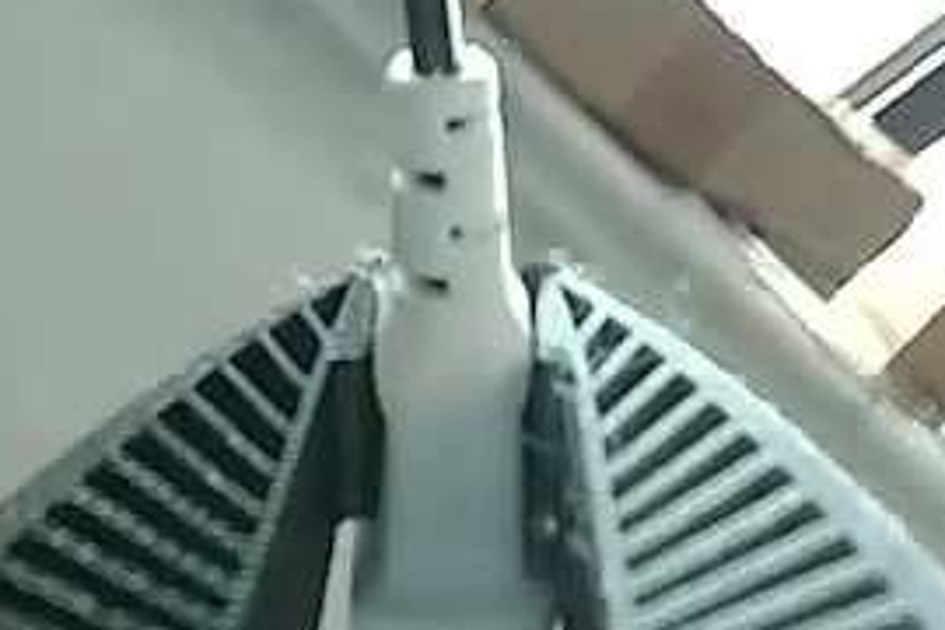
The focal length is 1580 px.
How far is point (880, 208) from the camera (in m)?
0.711
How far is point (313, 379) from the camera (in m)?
0.118
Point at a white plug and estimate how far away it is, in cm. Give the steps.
Location: (446, 593)
Opposite edges: (372, 357), (530, 357)
Apparent span = 530 - 372 = 158 px
Real span ≈ 1.2 cm
Distance from the camera = focal length * real span / apparent span = 1580 * 1.2 / 158 = 12.0 cm
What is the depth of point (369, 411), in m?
0.123
